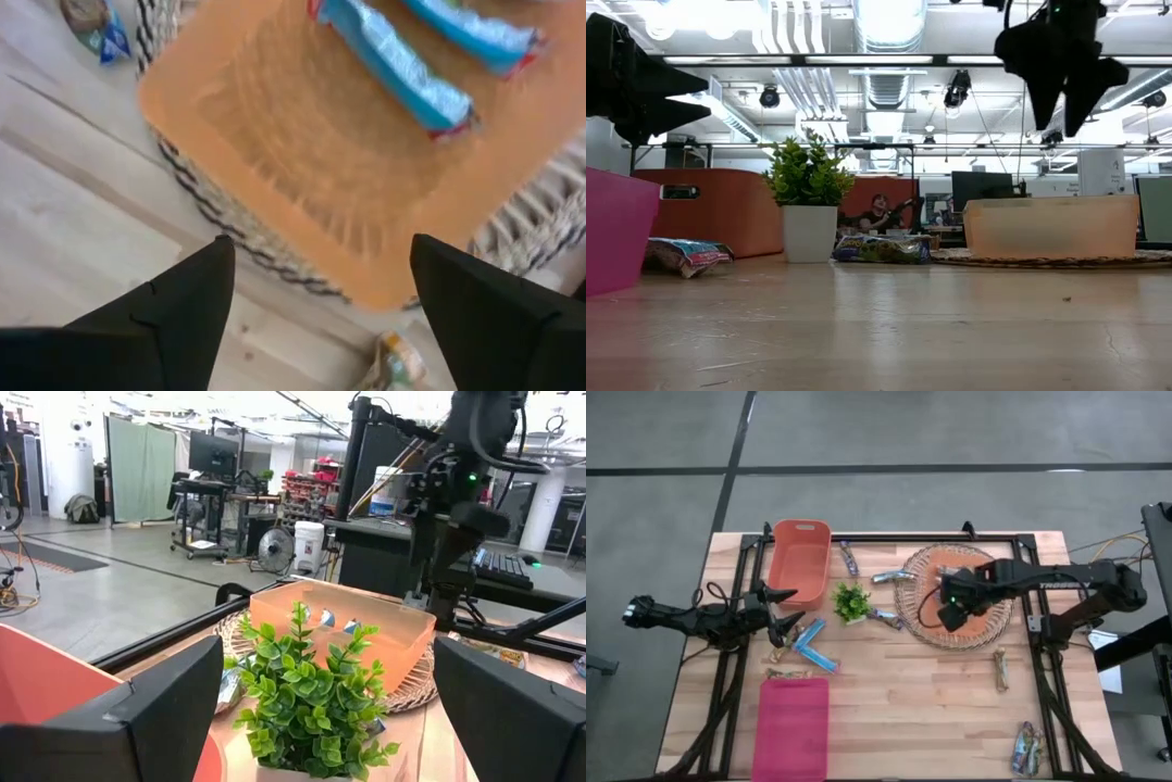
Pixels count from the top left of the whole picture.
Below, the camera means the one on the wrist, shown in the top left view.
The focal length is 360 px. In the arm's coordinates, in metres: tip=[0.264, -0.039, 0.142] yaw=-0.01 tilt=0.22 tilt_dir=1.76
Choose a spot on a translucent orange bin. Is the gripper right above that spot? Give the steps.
Translucent orange bin: at (311, 163)
Spot straight below the gripper: (322, 187)
Gap right in the picture: about -0.007 m
Gap up in the picture: about 0.017 m
Picture right, in the arm's axes = (cos(yaw), sin(yaw)) = (cos(-0.01), sin(-0.01)) = (1.000, -0.010)
Picture up, in the arm's axes = (-sin(yaw), cos(yaw)) = (0.010, 1.000)
Move = gap right * picture right + gap up * picture up = -0.007 * (1.000, -0.010) + 0.017 * (0.010, 1.000) = (-0.007, 0.017) m
Goal = tip + move = (0.264, -0.039) + (-0.007, 0.017) = (0.257, -0.022) m
Distance to move = sqrt((-0.007)^2 + 0.017^2) = 0.018 m
Lined up (within 0.02 m)? 0.018 < 0.02, so yes
